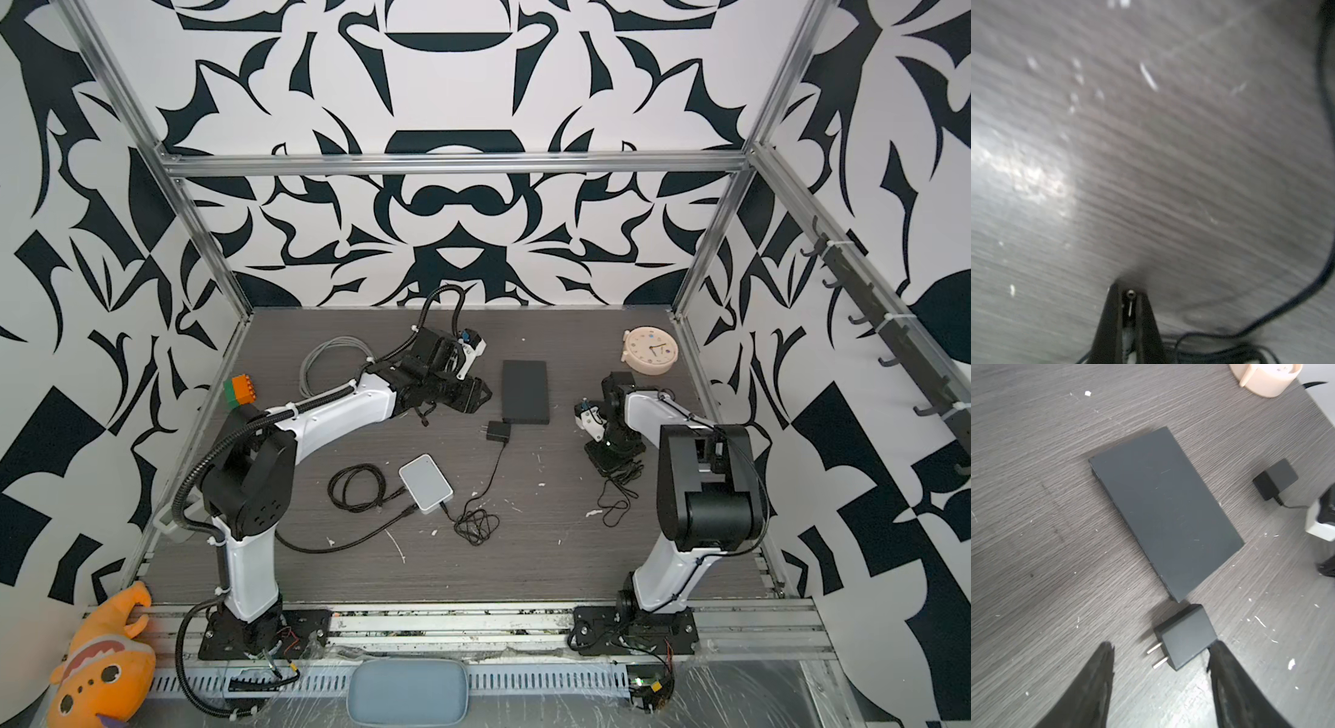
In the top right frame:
Input: What's the spacing between the jaw tips and the plug at (1130, 293)? I need it in centimetres.
Output: 0.5 cm
